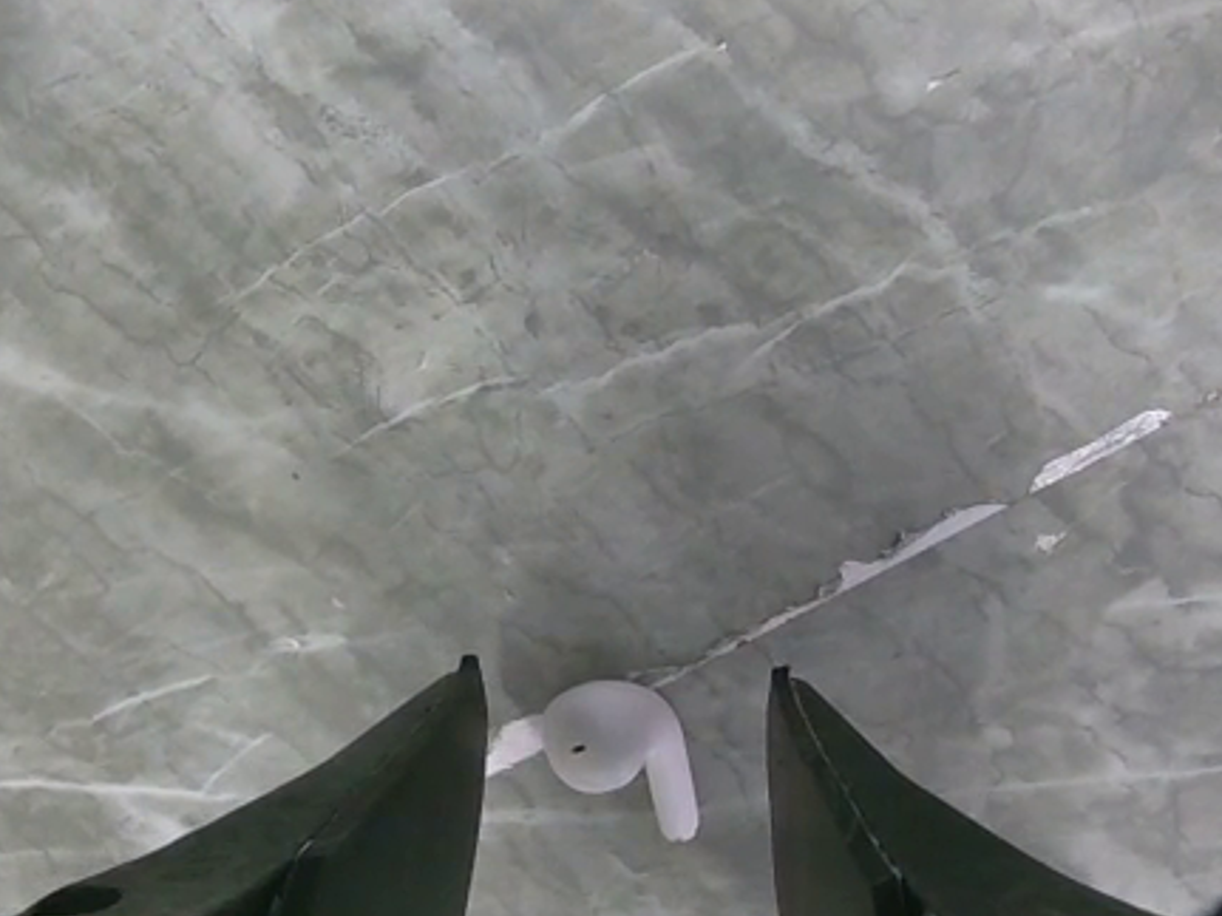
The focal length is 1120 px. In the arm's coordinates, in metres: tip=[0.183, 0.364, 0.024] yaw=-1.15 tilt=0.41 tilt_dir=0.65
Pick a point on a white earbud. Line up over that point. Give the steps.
White earbud: pixel (611, 730)
Going straight down, the gripper lands at: (623, 679)
Error right in the image ≈ -0.001 m
Error up in the image ≈ -0.005 m
Image right, in the arm's axes = (cos(yaw), sin(yaw)) = (cos(-1.15), sin(-1.15)) = (0.408, -0.913)
Image up, in the arm's axes = (-sin(yaw), cos(yaw)) = (0.913, 0.408)
Move = error right * image right + error up * image up = -0.001 * (0.408, -0.913) + (-0.005) * (0.913, 0.408) = (-0.005, -0.001) m
Target = tip + move = (0.183, 0.364) + (-0.005, -0.001) = (0.178, 0.363) m
Length of the move = sqrt((-0.005)^2 + (-0.001)^2) = 0.005 m
Lined up before moving (within 0.02 m)? 0.005 < 0.02, so yes
